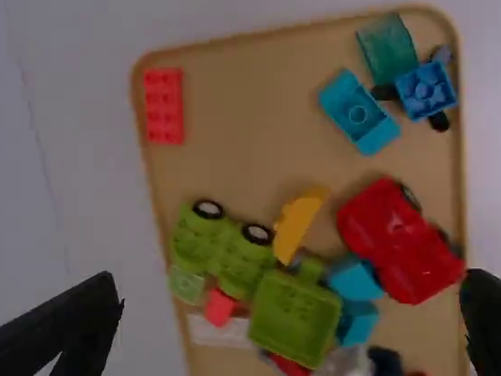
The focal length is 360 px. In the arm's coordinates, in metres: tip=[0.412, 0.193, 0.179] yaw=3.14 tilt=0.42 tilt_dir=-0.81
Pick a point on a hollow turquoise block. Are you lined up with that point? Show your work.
Hollow turquoise block: pixel (359, 114)
Spot straight below the gripper: (364, 166)
Error right in the picture: about -0.002 m
Error up in the picture: about 0.042 m
Picture right, in the arm's axes = (cos(yaw), sin(yaw)) = (cos(3.14), sin(3.14)) = (-1.000, 0.002)
Picture up, in the arm's axes = (-sin(yaw), cos(yaw)) = (-0.002, -1.000)
Move = error right * picture right + error up * picture up = -0.002 * (-1.000, 0.002) + 0.042 * (-0.002, -1.000) = (0.002, -0.042) m
Goal = tip + move = (0.412, 0.193) + (0.002, -0.042) = (0.414, 0.151) m
Distance to move = sqrt(0.002^2 + (-0.042)^2) = 0.042 m
Lined up (within 0.02 m)? 0.042 >= 0.02, so no
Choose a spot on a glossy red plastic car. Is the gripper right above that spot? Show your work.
Glossy red plastic car: pixel (401, 245)
Spot straight below the gripper: (364, 166)
Error right in the picture: about 0.031 m
Error up in the picture: about -0.054 m
Picture right, in the arm's axes = (cos(yaw), sin(yaw)) = (cos(3.14), sin(3.14)) = (-1.000, 0.002)
Picture up, in the arm's axes = (-sin(yaw), cos(yaw)) = (-0.002, -1.000)
Move = error right * picture right + error up * picture up = 0.031 * (-1.000, 0.002) + (-0.054) * (-0.002, -1.000) = (-0.031, 0.054) m
Goal = tip + move = (0.412, 0.193) + (-0.031, 0.054) = (0.381, 0.247) m
Distance to move = sqrt((-0.031)^2 + 0.054^2) = 0.062 m
Lined up (within 0.02 m)? 0.062 >= 0.02, so no
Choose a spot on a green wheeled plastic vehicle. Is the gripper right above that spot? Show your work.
Green wheeled plastic vehicle: pixel (207, 238)
Spot straight below the gripper: (364, 166)
Error right in the picture: about -0.130 m
Error up in the picture: about -0.065 m
Picture right, in the arm's axes = (cos(yaw), sin(yaw)) = (cos(3.14), sin(3.14)) = (-1.000, 0.002)
Picture up, in the arm's axes = (-sin(yaw), cos(yaw)) = (-0.002, -1.000)
Move = error right * picture right + error up * picture up = -0.130 * (-1.000, 0.002) + (-0.065) * (-0.002, -1.000) = (0.130, 0.065) m
Goal = tip + move = (0.412, 0.193) + (0.130, 0.065) = (0.542, 0.258) m
Distance to move = sqrt(0.130^2 + 0.065^2) = 0.145 m
Lined up (within 0.02 m)? 0.145 >= 0.02, so no
